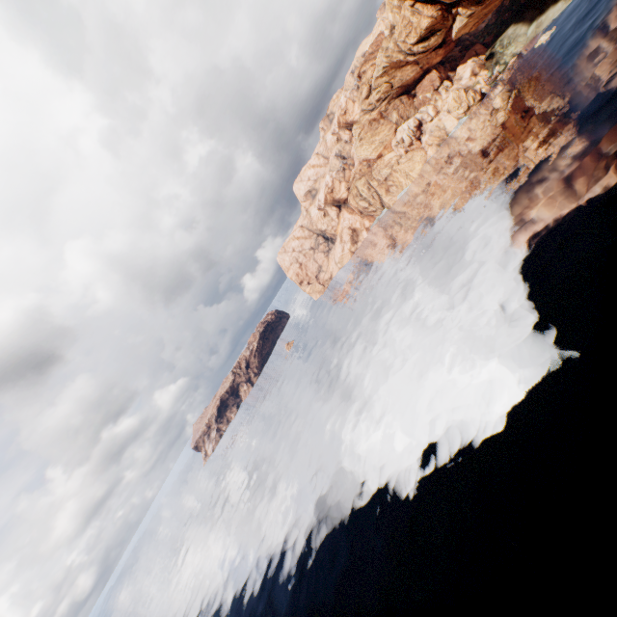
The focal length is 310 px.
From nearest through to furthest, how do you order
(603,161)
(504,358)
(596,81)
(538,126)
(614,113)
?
1. (504,358)
2. (603,161)
3. (614,113)
4. (596,81)
5. (538,126)

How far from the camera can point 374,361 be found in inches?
2377

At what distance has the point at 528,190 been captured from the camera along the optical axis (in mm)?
46438

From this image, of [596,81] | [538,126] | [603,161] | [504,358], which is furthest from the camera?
[538,126]

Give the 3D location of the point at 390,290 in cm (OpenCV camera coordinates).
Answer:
(1945, -421, 7281)

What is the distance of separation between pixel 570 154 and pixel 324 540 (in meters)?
63.8

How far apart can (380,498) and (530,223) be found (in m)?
41.4

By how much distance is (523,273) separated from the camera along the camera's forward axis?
125 feet

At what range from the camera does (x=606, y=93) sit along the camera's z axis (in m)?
42.7

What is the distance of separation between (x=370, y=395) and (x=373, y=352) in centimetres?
1082

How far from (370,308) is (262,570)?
2255 inches

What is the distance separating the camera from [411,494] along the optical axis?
34.7 m

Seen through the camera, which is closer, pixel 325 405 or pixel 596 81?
pixel 596 81

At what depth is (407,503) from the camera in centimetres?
3441

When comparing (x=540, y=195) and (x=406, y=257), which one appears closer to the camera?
(x=540, y=195)

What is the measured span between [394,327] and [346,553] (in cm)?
3699

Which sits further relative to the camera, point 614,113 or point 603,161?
point 614,113

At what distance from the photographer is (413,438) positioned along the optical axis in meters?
39.2

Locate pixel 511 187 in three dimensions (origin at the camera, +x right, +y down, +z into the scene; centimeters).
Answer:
(3363, -2005, 5112)

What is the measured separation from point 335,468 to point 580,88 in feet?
240

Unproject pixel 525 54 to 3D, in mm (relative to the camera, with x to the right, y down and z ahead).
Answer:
(56111, -65566, 79625)

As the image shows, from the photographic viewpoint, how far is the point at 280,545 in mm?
53812

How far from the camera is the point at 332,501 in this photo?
47250 mm
